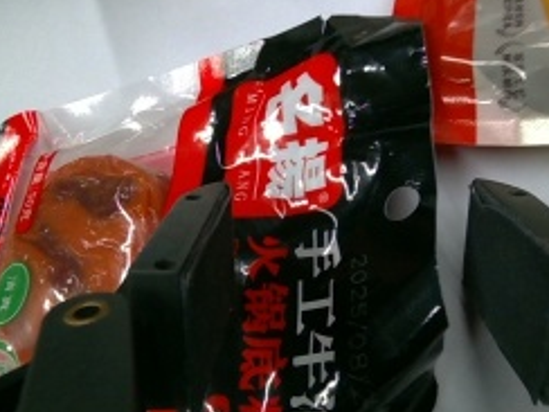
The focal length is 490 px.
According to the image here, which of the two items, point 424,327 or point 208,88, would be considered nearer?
point 424,327

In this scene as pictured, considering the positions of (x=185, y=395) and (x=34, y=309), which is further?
(x=34, y=309)

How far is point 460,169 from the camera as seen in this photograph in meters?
0.12

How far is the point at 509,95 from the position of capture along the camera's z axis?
4.18 inches

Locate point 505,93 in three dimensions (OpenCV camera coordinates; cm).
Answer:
(5.3, -2.6, 10.7)

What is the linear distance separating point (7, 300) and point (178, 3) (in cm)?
12.1

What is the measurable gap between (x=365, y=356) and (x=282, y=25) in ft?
0.37

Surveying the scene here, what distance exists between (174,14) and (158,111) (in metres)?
0.06

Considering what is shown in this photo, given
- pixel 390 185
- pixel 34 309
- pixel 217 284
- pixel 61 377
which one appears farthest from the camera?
pixel 34 309

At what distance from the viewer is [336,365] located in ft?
0.32

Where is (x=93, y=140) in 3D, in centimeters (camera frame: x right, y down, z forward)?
(-5.5, -2.0, 15.3)

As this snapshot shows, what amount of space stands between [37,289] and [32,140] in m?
0.06

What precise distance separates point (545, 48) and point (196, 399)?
10.0 cm

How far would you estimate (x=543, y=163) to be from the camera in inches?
4.26

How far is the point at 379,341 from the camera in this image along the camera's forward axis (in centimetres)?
9.4

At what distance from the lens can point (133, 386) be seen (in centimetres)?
5.3

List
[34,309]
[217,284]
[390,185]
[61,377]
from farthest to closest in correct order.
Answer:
[34,309] > [390,185] > [217,284] > [61,377]

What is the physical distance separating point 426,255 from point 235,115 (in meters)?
0.06

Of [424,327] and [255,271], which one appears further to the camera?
[255,271]

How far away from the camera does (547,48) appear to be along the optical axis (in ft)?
0.34

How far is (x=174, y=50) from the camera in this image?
0.18 meters

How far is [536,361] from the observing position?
0.07 m

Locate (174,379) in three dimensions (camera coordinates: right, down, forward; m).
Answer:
(-0.014, 0.024, 0.069)
